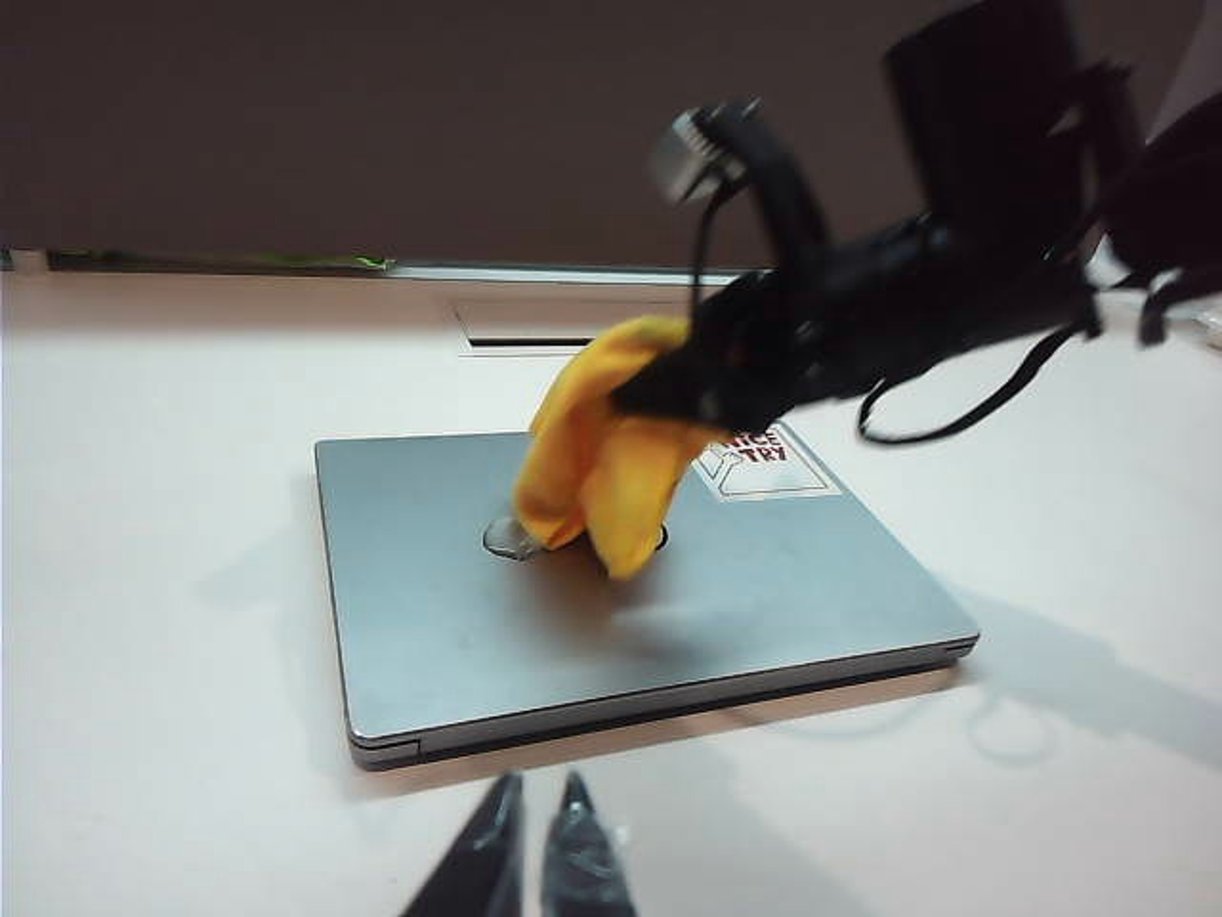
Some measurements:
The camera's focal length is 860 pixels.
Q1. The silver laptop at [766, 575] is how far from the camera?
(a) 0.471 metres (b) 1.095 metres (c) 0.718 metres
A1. (a)

